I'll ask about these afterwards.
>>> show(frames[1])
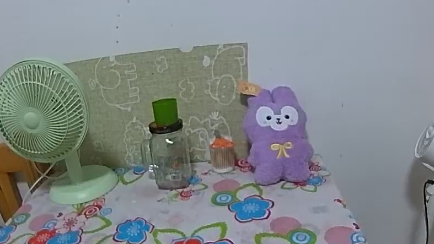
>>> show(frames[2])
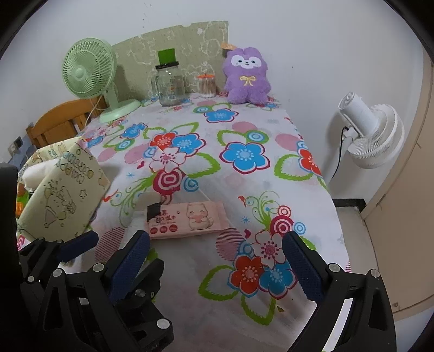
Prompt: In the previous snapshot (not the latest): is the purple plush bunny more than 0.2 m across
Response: no

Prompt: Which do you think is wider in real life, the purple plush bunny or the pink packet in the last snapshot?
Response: the purple plush bunny

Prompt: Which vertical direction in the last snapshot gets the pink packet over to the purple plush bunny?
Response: up

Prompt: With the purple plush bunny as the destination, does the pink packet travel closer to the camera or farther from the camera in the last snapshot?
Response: farther

